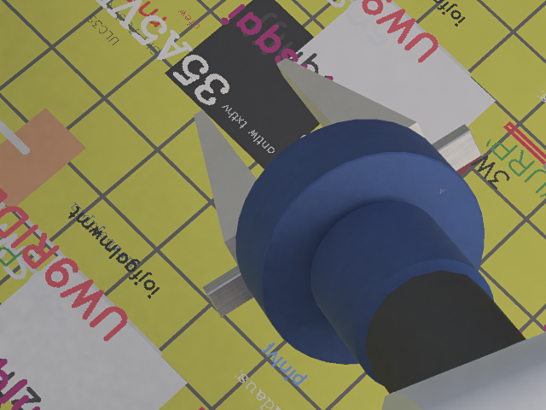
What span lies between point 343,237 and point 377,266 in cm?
2.5

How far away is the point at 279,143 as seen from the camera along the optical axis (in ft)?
3.33

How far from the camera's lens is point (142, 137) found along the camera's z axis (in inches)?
39.55

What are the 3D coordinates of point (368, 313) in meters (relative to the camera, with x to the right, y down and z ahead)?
(0.031, 0.035, 0.701)

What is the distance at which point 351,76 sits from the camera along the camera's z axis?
40.81 inches

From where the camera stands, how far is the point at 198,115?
864mm

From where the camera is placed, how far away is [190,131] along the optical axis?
1.01 meters

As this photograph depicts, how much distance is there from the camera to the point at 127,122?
100.6 centimetres

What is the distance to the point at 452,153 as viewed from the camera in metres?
0.78

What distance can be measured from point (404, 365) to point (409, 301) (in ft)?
0.08

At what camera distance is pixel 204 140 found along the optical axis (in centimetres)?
84.3

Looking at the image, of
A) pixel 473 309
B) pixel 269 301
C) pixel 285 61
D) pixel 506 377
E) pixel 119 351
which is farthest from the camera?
pixel 119 351

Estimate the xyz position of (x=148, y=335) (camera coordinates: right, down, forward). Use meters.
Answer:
(-0.056, 0.059, 0.965)

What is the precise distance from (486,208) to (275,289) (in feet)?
0.97

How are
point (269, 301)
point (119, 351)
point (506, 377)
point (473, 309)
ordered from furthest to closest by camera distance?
point (119, 351) → point (269, 301) → point (473, 309) → point (506, 377)

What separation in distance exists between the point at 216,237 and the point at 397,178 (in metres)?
0.26

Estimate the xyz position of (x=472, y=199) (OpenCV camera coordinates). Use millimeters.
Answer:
(70, -2, 753)

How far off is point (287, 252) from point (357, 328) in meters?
0.05

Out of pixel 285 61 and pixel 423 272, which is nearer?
pixel 423 272

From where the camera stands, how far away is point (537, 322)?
1001mm

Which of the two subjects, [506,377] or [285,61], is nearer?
[506,377]
